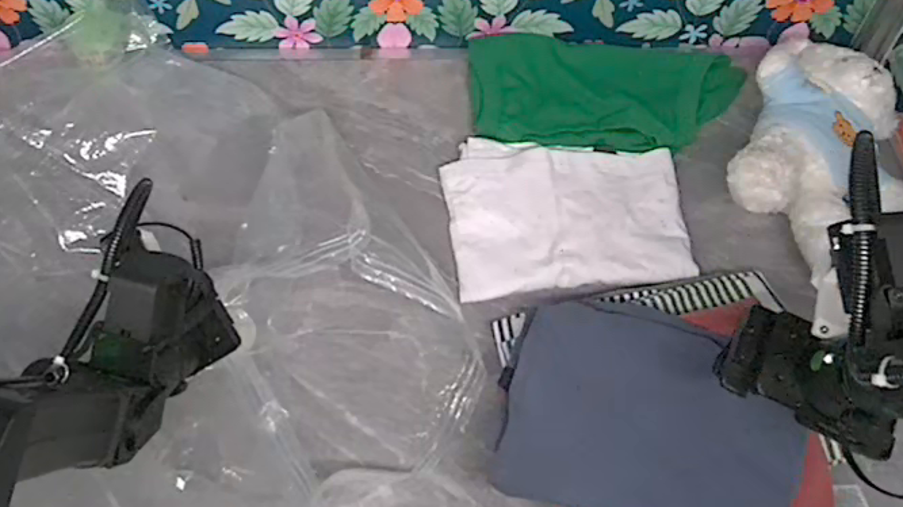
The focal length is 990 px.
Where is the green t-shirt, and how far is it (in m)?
(546, 89), 1.176 m
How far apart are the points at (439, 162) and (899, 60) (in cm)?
59.7
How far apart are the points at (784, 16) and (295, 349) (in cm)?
74.2
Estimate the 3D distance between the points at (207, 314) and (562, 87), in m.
0.530
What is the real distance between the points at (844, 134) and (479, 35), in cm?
42.6
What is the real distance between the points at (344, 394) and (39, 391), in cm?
40.0
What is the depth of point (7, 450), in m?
0.495
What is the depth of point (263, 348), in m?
0.956
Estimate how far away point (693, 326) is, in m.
0.880
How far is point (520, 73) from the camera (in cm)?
119.5
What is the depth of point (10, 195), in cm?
103.8
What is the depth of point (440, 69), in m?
1.217
